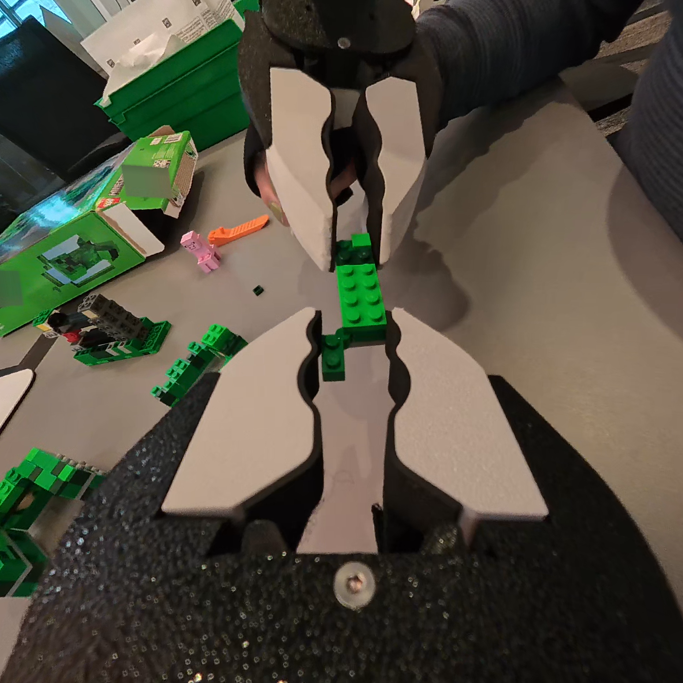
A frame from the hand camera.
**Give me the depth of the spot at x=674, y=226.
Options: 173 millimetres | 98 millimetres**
173 millimetres

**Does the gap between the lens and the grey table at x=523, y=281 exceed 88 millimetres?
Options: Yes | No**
Yes

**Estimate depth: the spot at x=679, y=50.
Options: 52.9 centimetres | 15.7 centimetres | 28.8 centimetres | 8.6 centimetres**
15.7 centimetres

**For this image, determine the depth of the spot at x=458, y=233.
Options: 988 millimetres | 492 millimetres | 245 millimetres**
245 millimetres

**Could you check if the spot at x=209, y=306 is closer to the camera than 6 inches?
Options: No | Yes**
No

